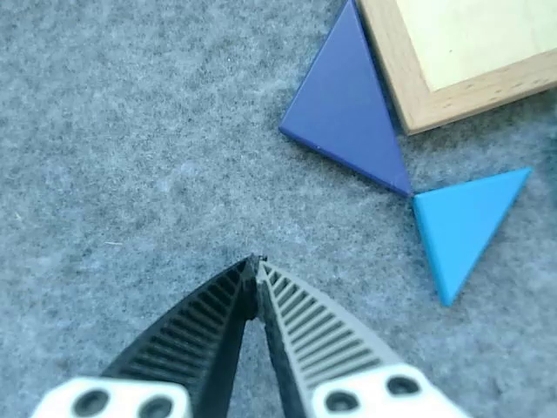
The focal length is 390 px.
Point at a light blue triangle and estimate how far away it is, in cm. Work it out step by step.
Location: (460, 226)
Edge pixels: (417, 195), (490, 239)
Size in the image = √((490 - 417)² + (239 - 195)²) = 85 px
Physical size ≈ 2.3 cm
Depth = focal length × physical size / size in the image = 390 × 2.3 / 85 = 10.6 cm
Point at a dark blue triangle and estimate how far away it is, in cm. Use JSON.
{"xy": [349, 112], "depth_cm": 12.2}
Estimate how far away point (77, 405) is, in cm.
6.8
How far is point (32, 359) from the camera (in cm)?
14.6
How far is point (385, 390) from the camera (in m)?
0.071
